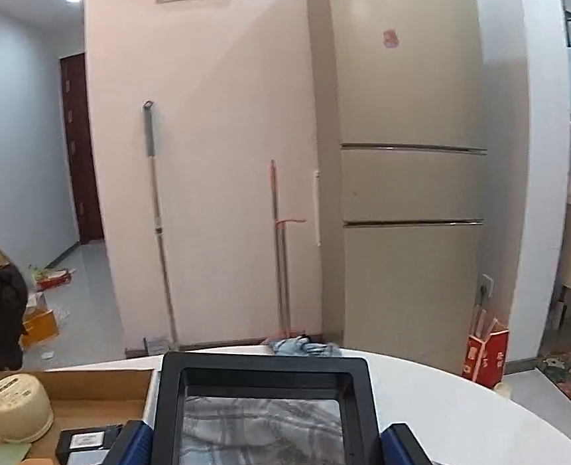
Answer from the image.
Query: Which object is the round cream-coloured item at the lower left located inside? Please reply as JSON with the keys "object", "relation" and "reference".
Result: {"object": "round cream-coloured item", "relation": "in", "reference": "open cardboard box"}
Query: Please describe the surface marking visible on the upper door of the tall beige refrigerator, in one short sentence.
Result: There is a small reddish patch near the top of the door.
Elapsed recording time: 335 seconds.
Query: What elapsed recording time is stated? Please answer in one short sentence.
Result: The stated elapsed recording time is 335 seconds.
Query: between the cardboard box seen at column 106, row 390 and the cream container seen at column 18, row 410 which is further from camera
Reply in plain English.
Result: I'd go with the cardboard box.
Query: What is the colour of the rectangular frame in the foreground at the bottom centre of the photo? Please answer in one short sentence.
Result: The rectangular frame is black.
